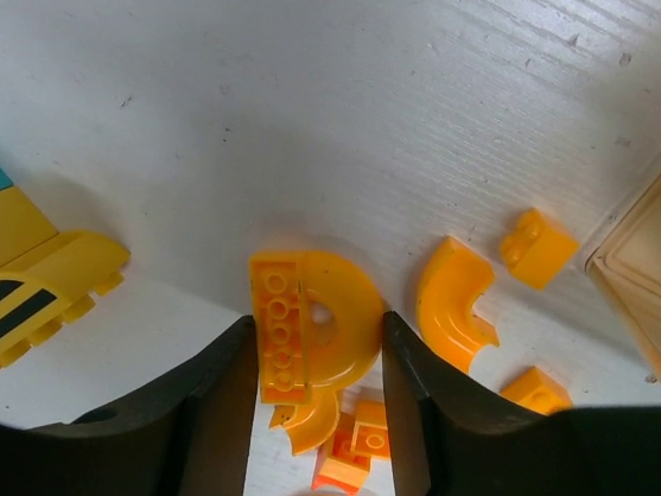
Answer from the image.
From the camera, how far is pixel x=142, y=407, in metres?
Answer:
0.078
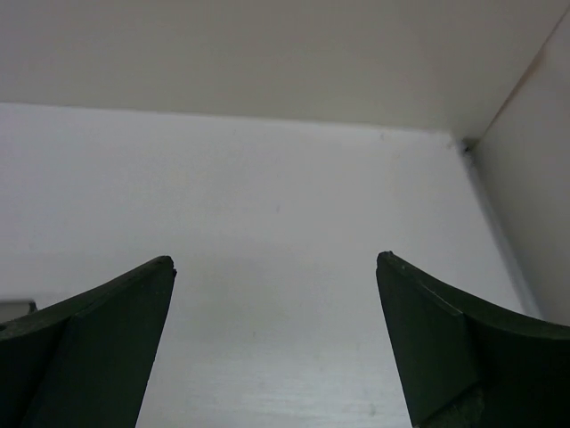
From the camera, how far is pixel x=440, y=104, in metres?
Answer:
0.500
